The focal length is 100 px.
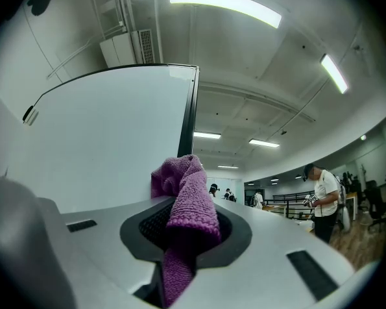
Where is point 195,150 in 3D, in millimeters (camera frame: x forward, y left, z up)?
(5419, -143, 233)

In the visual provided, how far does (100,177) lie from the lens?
0.114m

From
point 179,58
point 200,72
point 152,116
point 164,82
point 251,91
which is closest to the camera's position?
point 152,116

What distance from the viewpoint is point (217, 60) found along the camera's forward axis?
1.317m

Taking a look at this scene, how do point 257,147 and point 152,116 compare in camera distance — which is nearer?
point 152,116

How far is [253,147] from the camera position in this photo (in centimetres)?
429.2

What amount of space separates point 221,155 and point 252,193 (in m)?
2.666

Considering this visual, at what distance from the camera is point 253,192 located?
470.1cm

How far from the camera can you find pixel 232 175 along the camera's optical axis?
4961 mm

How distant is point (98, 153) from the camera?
0.125 meters

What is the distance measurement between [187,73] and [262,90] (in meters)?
2.488

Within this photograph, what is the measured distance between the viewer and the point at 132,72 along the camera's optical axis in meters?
0.210

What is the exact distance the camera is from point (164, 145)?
14.5 centimetres

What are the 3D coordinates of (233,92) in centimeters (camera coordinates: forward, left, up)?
(185.4, -91.7, 135.3)

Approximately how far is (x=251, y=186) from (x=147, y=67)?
19.970ft

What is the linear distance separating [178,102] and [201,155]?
5.133m

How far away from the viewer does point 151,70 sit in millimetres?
219

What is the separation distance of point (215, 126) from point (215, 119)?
0.360 meters

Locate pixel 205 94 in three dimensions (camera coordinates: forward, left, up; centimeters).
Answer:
(218.1, -33.4, 148.3)

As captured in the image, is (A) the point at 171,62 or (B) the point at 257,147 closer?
(A) the point at 171,62

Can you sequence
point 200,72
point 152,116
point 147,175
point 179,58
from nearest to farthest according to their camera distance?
point 147,175, point 152,116, point 179,58, point 200,72

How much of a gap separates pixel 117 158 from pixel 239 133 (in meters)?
4.095

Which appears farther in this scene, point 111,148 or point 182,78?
point 182,78
